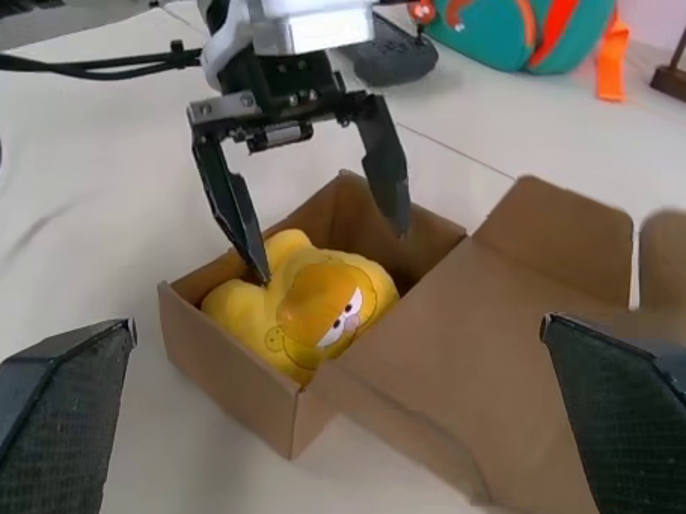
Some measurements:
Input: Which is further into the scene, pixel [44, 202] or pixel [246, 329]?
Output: Pixel [44, 202].
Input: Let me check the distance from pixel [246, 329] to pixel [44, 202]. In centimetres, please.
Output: 21.6cm.
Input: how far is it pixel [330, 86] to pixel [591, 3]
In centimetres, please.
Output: 45.7cm.
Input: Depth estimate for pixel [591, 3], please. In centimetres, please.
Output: 61.0cm.
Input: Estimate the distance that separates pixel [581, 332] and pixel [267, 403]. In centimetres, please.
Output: 18.1cm.
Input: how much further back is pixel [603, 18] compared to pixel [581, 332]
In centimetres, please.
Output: 53.5cm.
